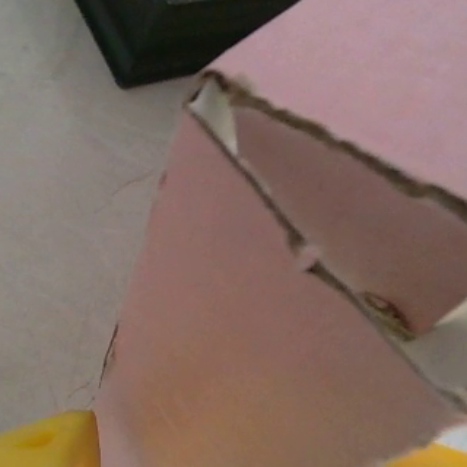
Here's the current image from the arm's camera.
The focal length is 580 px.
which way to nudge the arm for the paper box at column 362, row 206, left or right Right
